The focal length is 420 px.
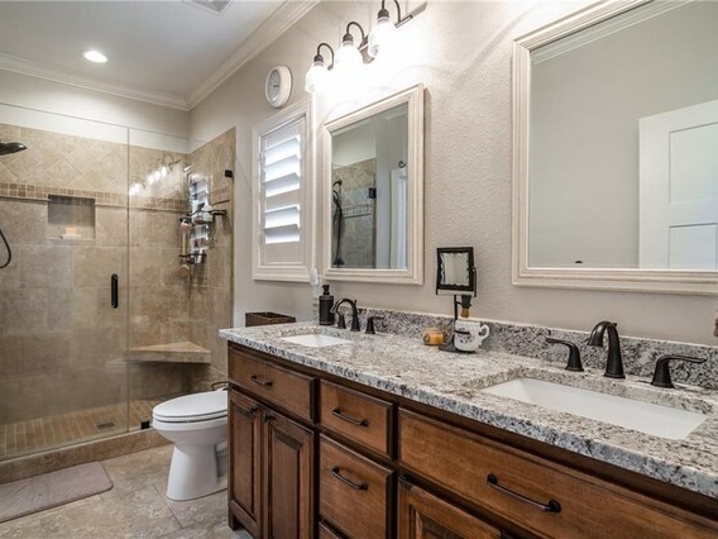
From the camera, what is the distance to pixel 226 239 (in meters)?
3.19

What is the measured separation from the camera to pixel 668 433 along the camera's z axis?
96cm

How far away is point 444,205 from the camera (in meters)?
1.65

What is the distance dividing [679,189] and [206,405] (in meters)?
2.23

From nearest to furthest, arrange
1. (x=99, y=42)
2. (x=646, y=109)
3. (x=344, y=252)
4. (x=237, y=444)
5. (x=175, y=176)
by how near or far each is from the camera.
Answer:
(x=646, y=109) < (x=237, y=444) < (x=344, y=252) < (x=99, y=42) < (x=175, y=176)

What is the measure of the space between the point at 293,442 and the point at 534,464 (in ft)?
2.85

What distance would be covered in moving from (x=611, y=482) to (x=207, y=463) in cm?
210

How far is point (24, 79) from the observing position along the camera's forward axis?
3.11 meters

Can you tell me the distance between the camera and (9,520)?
6.46ft

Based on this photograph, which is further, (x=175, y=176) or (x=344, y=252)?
(x=175, y=176)

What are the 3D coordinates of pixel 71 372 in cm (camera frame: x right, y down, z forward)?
(-214, 77, 307)

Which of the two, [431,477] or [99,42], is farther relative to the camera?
[99,42]

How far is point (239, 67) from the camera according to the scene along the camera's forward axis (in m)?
3.01

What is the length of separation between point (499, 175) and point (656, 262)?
54 centimetres

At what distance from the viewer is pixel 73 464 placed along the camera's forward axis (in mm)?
2551

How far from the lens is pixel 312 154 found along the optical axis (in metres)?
2.32

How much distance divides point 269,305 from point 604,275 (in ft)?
6.45

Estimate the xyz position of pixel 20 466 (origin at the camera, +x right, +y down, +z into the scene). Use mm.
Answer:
(-1964, 1141, 2386)

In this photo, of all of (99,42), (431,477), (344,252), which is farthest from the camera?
(99,42)

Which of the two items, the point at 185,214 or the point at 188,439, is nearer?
the point at 188,439

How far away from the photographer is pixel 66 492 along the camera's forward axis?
222 cm

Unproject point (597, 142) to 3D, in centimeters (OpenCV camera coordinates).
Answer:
(71, -38, 127)

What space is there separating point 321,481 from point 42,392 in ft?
8.96
